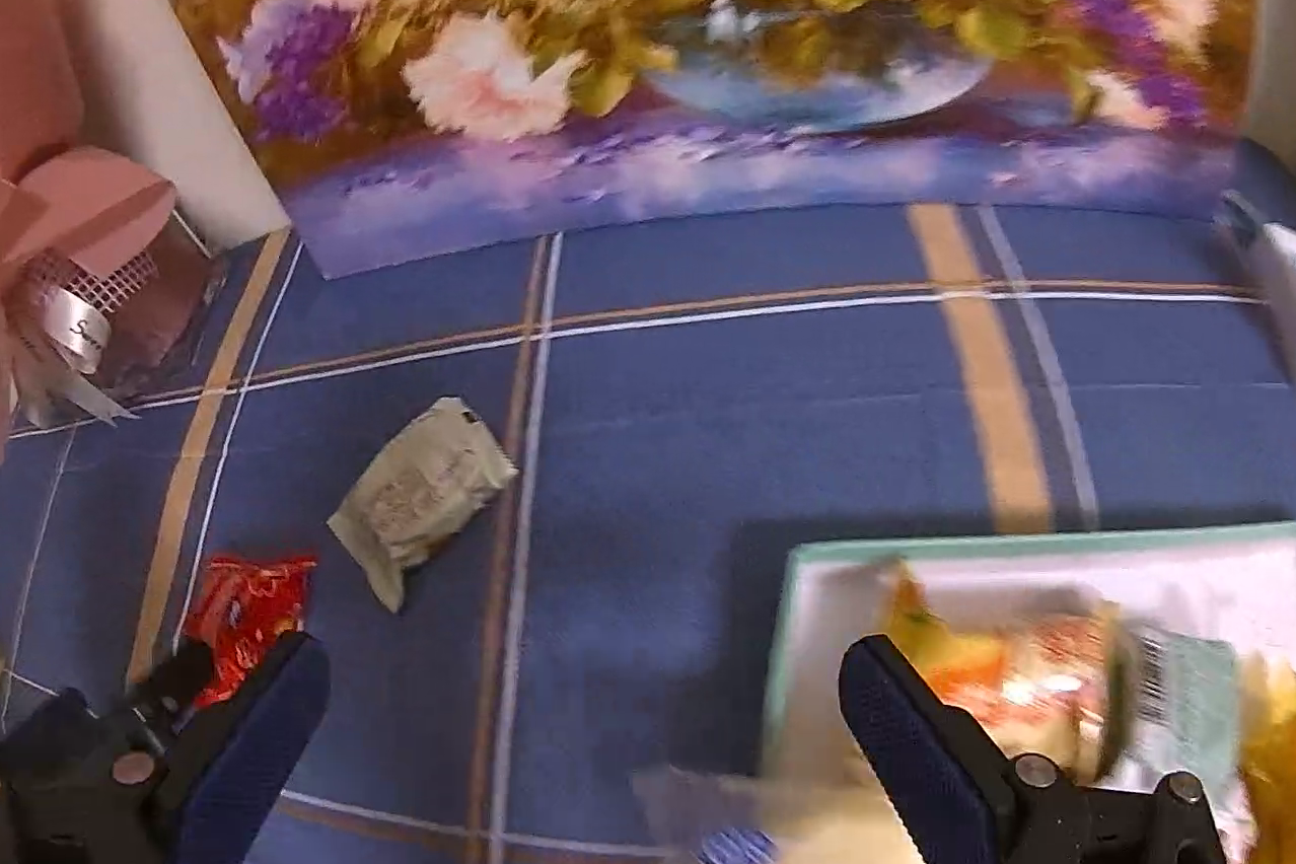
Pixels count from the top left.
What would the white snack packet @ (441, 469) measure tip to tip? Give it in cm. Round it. About 9 cm
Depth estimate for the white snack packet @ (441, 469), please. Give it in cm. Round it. About 26 cm
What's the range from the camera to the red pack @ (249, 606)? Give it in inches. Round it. About 9 in
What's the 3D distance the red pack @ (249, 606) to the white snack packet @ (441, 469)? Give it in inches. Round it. About 4 in
